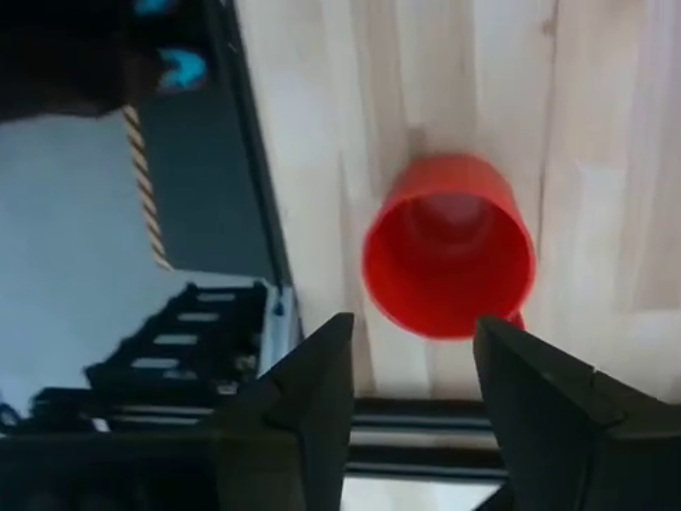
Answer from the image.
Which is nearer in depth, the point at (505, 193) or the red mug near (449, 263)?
The point at (505, 193)
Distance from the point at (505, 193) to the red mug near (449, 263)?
About 7.8 cm
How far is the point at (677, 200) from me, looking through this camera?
About 26.6 cm
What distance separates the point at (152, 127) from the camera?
About 120.5 cm
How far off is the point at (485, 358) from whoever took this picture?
About 9.8 cm
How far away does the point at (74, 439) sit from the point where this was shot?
About 3.7 cm
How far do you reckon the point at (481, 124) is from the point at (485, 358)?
About 21.5 cm
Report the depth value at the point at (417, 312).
About 25.6 cm
